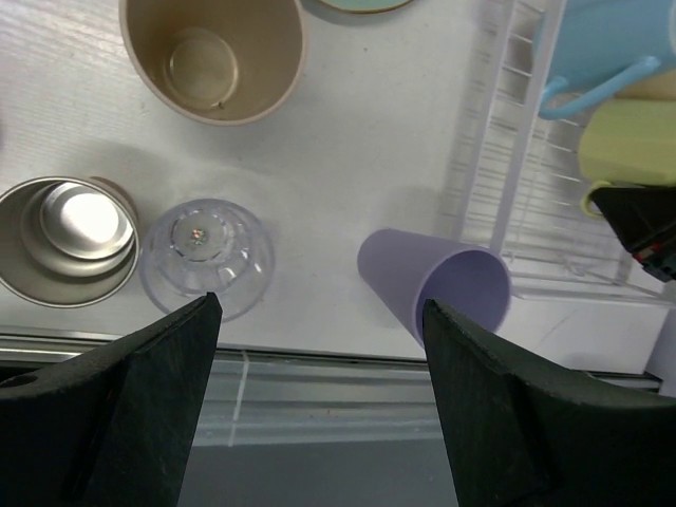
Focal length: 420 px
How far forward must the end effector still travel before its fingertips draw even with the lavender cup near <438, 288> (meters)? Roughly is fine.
0.13 meters

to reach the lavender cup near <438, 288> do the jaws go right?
yes

